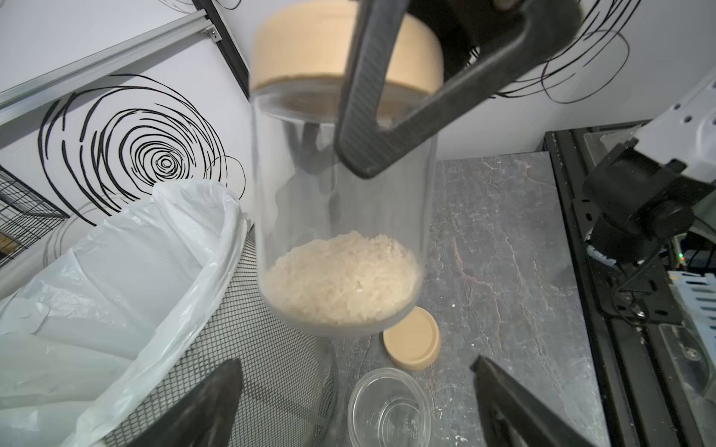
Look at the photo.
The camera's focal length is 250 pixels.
How far to go forward till I'm level with the tan lid at pixel (411, 340)?
18.7 centimetres
Operator question: is the tan lid at pixel (411, 340) on the right of the gripper?
yep
